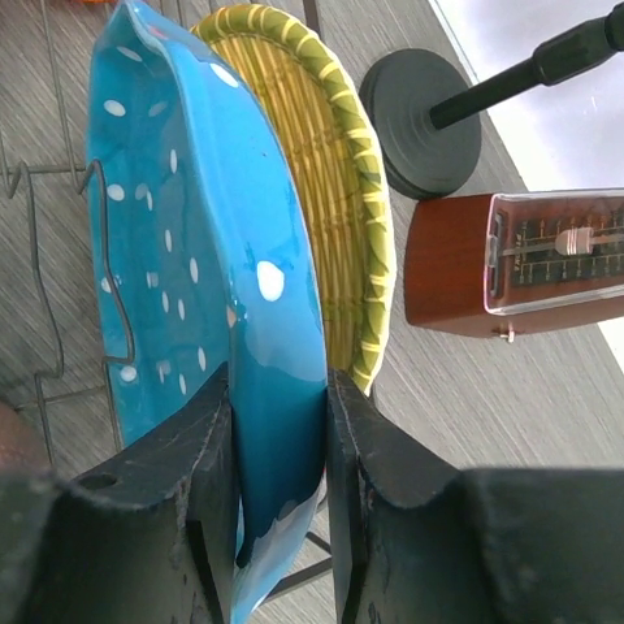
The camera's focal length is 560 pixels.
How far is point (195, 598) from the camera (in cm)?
7.5
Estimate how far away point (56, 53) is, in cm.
29.1
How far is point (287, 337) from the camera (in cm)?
11.5
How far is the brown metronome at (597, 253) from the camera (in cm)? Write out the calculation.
Actual span: about 7.8 cm
Edge pixels: (595, 191), (600, 320)
Apparent span = sqrt((600 - 595)^2 + (320 - 191)^2) = 129 px
Distance = focal length * actual span / apparent span = 560 * 7.8 / 129 = 33.9 cm
